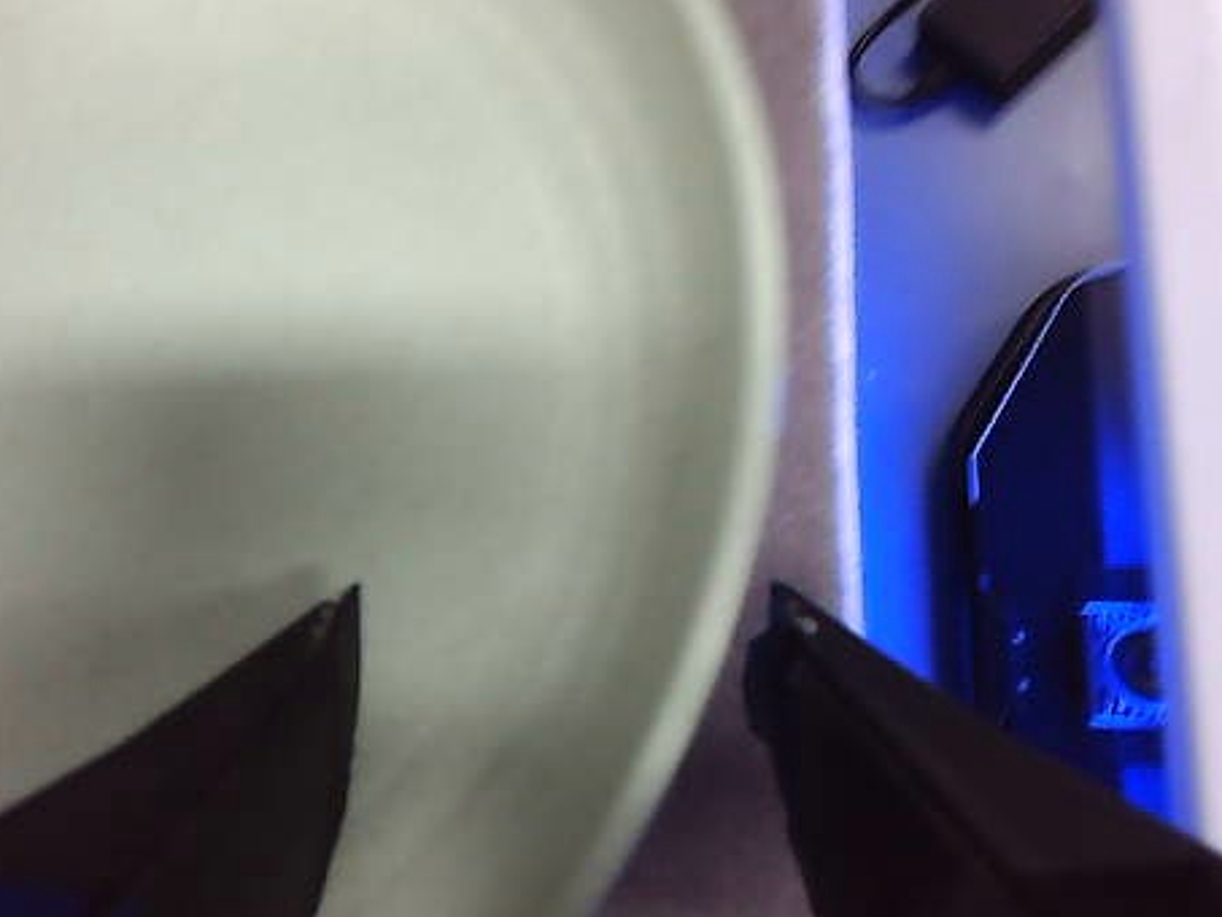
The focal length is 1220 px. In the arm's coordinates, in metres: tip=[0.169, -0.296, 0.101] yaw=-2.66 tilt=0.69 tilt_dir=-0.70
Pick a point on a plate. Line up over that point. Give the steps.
Plate: at (222, 233)
Going straight down, the gripper lands at: (667, 687)
Offset right in the picture ~ -0.074 m
Offset up in the picture ~ 0.076 m
Picture right, in the arm's axes = (cos(yaw), sin(yaw)) = (cos(-2.66), sin(-2.66)) = (-0.886, -0.463)
Picture up, in the arm's axes = (-sin(yaw), cos(yaw)) = (0.463, -0.886)
Move = offset right * picture right + offset up * picture up = -0.074 * (-0.886, -0.463) + 0.076 * (0.463, -0.886) = (0.101, -0.033) m
Target = tip + move = (0.169, -0.296) + (0.101, -0.033) = (0.270, -0.329) m
Distance to move = sqrt(0.101**2 + (-0.033)**2) = 0.106 m
Lined up to begin with (within 0.02 m)? 0.106 >= 0.02, so no
